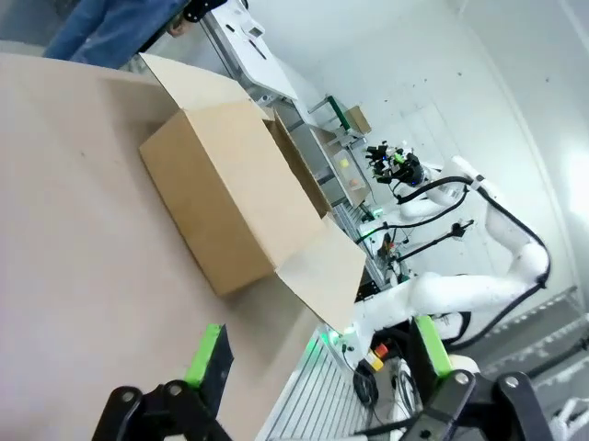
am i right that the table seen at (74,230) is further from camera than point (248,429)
nope
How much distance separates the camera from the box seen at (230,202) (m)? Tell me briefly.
Depth: 0.419 m.
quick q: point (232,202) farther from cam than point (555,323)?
nope
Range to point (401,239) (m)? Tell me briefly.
Close to 2.942 m.
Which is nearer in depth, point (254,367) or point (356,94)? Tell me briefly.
Point (254,367).
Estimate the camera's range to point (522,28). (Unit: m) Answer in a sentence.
It's roughly 2.254 m from the lens.
